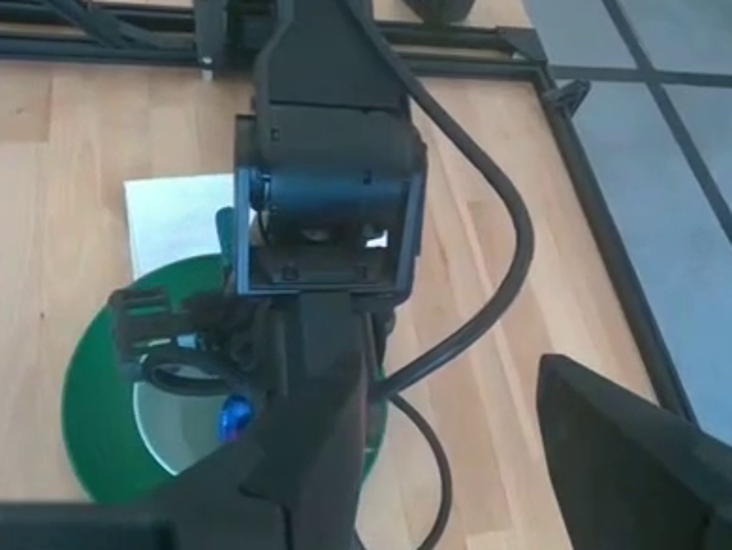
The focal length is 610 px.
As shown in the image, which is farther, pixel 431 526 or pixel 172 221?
pixel 172 221

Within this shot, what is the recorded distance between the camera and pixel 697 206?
2.119 m

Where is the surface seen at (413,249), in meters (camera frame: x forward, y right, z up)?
(0.275, 0.021, 0.011)

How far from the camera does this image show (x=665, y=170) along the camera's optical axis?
7.161 feet

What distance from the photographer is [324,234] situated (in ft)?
0.896

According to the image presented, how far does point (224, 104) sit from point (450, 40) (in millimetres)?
321

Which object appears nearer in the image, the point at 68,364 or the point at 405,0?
the point at 68,364

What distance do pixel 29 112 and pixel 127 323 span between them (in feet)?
1.305

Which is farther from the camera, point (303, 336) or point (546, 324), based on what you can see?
point (546, 324)

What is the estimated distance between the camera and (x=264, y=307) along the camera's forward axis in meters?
0.284

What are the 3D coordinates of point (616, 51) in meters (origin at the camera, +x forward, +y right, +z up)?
(2.523, 1.041, 0.925)

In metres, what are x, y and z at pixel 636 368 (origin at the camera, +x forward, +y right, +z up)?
(0.627, 0.285, -0.098)

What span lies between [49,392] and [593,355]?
508 mm

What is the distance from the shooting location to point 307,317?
264 mm

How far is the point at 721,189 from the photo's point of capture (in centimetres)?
219.1

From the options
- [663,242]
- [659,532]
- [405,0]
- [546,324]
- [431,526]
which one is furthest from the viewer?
[663,242]

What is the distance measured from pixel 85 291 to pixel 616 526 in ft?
1.804

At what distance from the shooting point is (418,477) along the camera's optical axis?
1.712ft

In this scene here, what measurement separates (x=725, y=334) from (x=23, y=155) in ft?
6.251

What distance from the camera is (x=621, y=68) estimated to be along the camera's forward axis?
2464 mm

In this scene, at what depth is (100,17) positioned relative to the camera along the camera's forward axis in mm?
648

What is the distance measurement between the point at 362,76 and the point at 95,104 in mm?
503

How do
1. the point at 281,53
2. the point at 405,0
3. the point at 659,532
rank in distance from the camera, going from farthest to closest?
the point at 405,0 > the point at 281,53 > the point at 659,532
